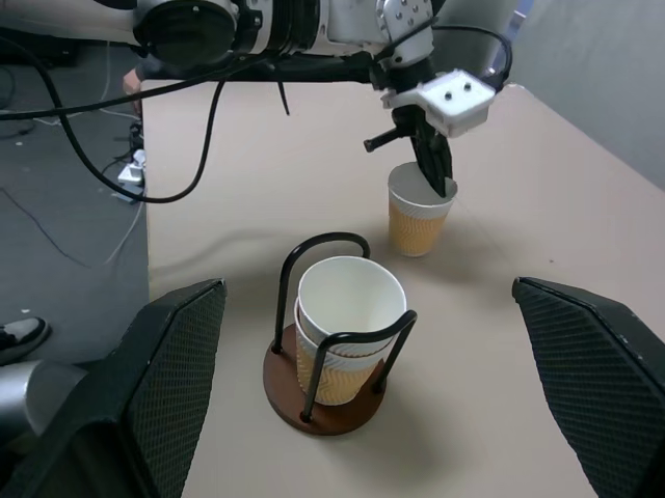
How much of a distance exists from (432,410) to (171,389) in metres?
0.307

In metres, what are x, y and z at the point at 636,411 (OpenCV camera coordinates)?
(0.048, 0.025, 0.063)

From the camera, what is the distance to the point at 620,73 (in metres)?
0.960

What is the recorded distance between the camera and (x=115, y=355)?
6.7 cm

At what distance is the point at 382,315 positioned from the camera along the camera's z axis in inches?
11.02

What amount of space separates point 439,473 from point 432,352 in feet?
0.336

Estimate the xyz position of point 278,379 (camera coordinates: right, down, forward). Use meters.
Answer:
(-0.039, 0.104, 0.330)

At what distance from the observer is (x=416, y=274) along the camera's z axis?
0.439m

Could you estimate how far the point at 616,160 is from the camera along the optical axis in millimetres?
718

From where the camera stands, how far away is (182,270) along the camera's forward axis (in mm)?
405

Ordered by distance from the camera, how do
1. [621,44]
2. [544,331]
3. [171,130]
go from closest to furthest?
1. [544,331]
2. [171,130]
3. [621,44]

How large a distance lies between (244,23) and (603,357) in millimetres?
315

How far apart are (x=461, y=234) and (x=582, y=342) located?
0.438 m

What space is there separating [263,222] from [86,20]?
24.9 centimetres

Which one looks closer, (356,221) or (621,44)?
(356,221)

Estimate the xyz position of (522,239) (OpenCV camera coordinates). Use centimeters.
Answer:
(24.0, -1.3, 50.9)

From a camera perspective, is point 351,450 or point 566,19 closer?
point 351,450

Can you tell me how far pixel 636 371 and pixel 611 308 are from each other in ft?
0.051

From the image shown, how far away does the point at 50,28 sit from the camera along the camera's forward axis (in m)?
0.263

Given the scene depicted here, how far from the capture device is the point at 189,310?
3.11 inches

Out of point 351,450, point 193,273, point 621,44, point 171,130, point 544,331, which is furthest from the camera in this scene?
point 621,44

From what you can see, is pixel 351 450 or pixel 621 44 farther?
pixel 621 44

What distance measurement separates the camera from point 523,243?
1.654ft
